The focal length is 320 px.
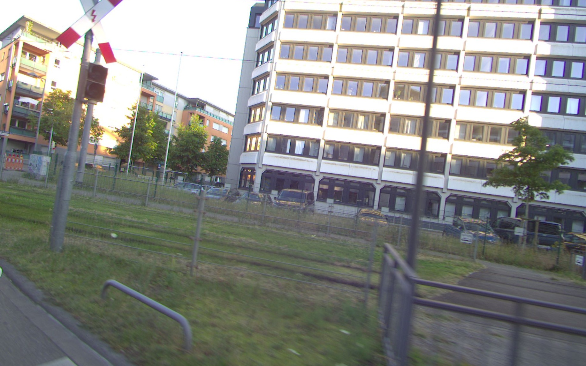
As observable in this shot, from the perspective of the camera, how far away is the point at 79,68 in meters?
5.01

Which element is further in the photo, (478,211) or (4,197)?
(478,211)

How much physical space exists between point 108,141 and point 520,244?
5287cm

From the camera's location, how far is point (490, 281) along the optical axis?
26.2ft

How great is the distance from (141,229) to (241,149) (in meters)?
32.3

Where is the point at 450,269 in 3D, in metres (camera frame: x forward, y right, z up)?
(8.63, 4.36, -2.31)

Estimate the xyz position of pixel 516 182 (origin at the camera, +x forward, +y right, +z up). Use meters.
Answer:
(13.49, 9.67, 0.03)

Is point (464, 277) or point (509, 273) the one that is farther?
point (509, 273)

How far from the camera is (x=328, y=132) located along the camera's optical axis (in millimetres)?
31322

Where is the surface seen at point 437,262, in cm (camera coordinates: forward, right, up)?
(947, 437, -233)

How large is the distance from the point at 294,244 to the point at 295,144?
24229mm

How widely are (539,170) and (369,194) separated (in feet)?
69.9

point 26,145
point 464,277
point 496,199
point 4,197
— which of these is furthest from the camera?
point 26,145

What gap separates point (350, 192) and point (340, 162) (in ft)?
9.88

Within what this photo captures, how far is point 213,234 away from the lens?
8772 millimetres

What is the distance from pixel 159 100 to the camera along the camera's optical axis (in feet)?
197

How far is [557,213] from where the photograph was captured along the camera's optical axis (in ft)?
90.0

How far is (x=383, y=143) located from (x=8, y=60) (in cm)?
4761

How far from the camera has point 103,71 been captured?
5027 millimetres

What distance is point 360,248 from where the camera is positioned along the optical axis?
410 inches

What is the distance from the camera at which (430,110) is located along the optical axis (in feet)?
10.0

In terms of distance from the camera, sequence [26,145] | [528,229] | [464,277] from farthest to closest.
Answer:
[26,145] → [528,229] → [464,277]

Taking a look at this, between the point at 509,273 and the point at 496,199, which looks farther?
the point at 496,199
